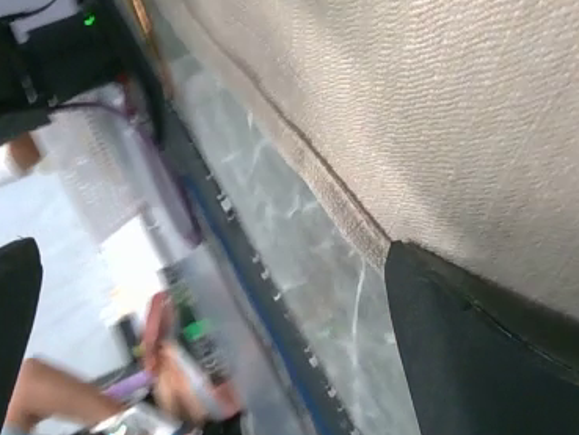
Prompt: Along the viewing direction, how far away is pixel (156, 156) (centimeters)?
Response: Its depth is about 51.1 centimeters.

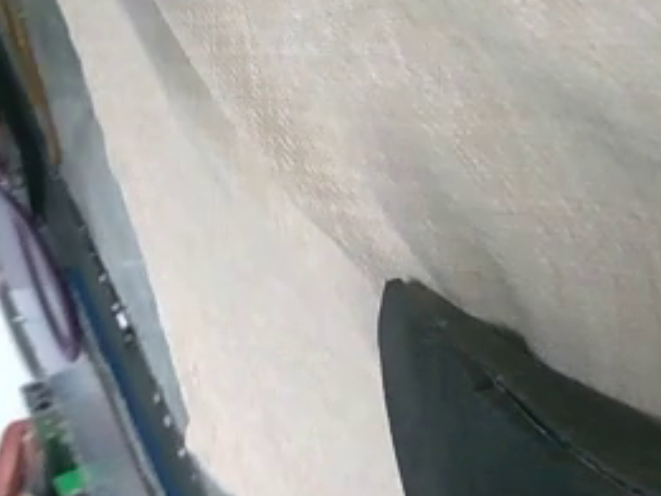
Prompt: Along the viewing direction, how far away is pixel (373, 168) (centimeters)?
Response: Its depth is about 14.8 centimeters.

